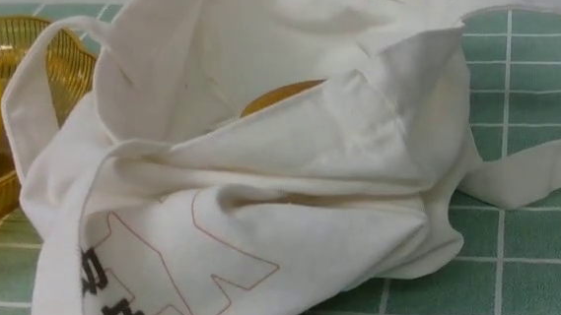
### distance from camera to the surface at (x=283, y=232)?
Measured from the camera, the surface at (x=283, y=232) is 11.6 in away.

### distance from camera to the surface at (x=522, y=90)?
Measured from the camera, the surface at (x=522, y=90) is 19.1 in away.

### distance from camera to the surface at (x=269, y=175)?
Measured from the camera, the surface at (x=269, y=175) is 12.2 in away.

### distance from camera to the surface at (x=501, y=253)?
Measured from the camera, the surface at (x=501, y=253) is 14.5 in away.

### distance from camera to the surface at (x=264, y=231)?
Measured from the camera, the surface at (x=264, y=231) is 11.5 in away.

